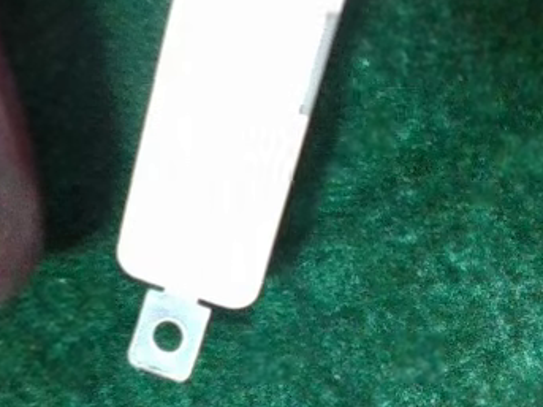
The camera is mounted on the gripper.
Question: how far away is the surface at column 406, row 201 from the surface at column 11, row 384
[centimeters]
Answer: approximately 12.4 cm

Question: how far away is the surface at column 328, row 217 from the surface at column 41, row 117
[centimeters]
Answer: approximately 7.7 cm

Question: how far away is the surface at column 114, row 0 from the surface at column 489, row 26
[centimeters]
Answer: approximately 8.6 cm

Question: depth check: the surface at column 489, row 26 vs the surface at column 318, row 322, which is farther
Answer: the surface at column 318, row 322

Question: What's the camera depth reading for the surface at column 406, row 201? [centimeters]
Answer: approximately 23.1 cm

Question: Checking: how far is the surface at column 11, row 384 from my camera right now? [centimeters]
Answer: approximately 26.9 cm

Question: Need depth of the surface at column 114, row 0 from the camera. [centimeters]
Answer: approximately 22.5 cm

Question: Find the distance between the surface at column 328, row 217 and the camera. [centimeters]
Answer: approximately 23.5 cm

